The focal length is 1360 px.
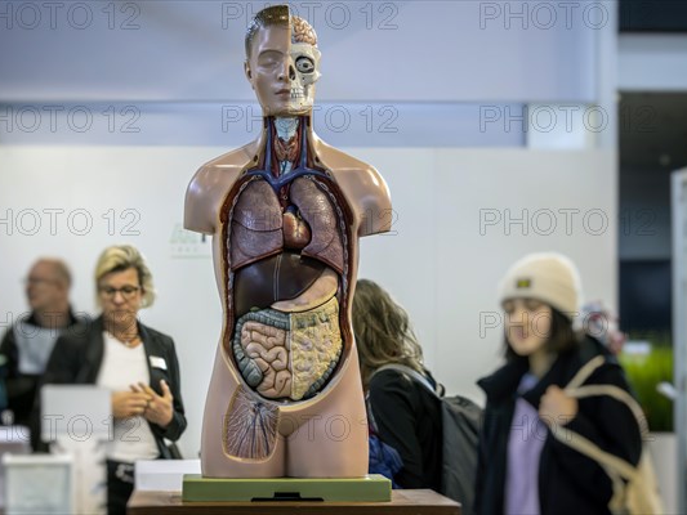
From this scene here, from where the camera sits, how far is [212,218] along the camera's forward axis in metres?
2.28

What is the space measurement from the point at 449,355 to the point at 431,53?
698mm

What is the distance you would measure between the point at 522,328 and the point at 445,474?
1.17 ft

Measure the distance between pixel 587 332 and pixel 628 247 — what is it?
56 cm

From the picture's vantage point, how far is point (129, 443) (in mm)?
3101

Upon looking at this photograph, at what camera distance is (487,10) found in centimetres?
310

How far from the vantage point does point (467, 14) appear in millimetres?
3106

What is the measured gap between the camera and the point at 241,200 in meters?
2.29

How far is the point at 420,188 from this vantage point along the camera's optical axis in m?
3.13

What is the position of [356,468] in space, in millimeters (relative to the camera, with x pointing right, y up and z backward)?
(22, -356, -2293)

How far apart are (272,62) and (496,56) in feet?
3.19

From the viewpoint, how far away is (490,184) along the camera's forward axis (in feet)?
10.4

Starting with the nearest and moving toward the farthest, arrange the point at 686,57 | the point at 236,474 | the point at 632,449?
the point at 236,474
the point at 632,449
the point at 686,57

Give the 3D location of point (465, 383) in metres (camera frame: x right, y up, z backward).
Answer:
(0.28, -0.28, -3.07)

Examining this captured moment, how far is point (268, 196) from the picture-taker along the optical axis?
2291 mm

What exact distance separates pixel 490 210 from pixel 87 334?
98 centimetres

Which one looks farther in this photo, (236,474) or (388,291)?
(388,291)

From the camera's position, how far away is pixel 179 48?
3.12 m

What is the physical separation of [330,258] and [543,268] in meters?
0.92

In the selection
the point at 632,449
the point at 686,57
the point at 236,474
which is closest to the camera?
the point at 236,474

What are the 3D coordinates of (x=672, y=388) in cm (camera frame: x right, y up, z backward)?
(86, -34, -356)

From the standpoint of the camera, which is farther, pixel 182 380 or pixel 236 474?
pixel 182 380
